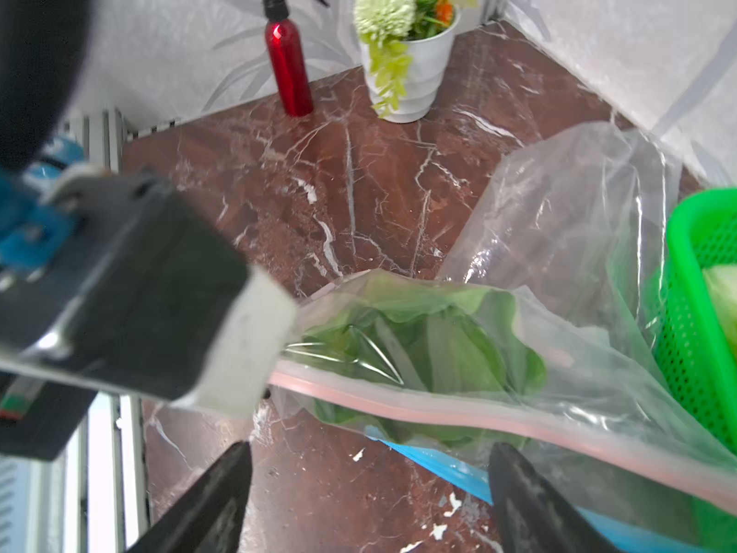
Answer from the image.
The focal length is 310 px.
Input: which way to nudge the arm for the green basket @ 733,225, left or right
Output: right
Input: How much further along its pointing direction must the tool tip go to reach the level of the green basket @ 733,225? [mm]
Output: 214
